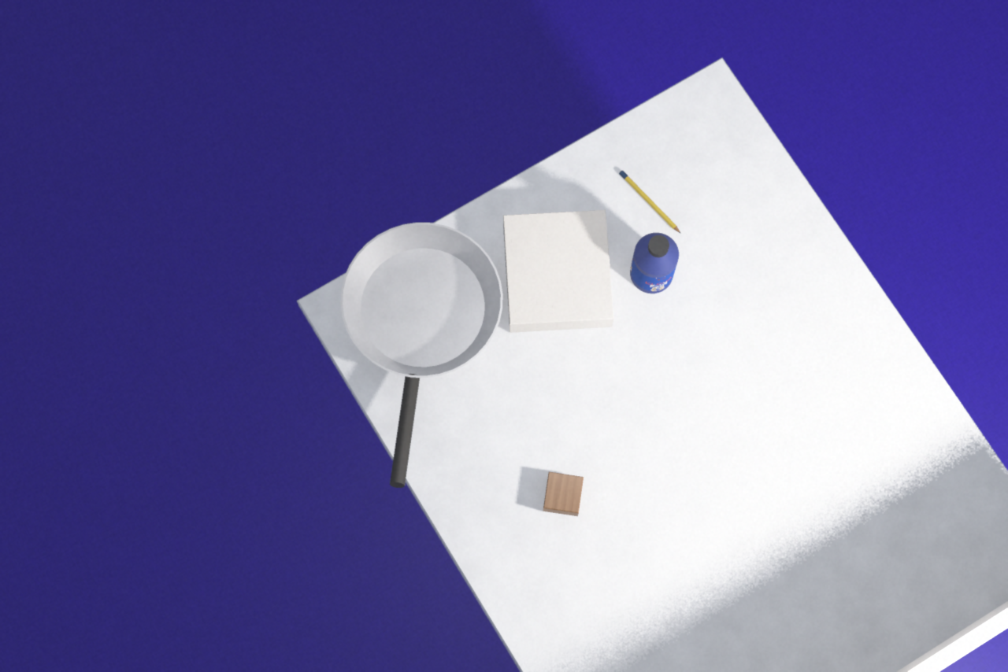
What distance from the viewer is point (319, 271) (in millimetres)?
3671

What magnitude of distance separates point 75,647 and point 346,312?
1023 millimetres

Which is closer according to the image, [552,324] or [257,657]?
[552,324]

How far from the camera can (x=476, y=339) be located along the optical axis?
2866mm

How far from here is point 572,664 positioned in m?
2.749

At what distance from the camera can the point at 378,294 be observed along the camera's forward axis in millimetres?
2891

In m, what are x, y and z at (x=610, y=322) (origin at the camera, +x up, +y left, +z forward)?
(0.020, -0.158, 2.856)

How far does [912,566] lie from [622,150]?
0.762 metres

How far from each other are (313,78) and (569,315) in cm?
115.2

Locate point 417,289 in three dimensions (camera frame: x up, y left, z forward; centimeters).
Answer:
(7.0, 13.0, 289.4)

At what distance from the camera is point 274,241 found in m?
3.686

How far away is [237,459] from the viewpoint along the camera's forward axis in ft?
11.718

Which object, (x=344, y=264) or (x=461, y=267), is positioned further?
(x=344, y=264)

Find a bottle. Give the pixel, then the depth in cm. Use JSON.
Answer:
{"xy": [654, 263], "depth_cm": 279.5}

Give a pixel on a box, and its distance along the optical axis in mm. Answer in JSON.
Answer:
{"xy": [557, 271], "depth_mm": 2857}

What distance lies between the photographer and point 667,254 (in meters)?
2.792

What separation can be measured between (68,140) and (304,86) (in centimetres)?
46.9

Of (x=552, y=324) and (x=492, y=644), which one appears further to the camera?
(x=492, y=644)

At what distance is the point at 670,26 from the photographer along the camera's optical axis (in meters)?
3.809
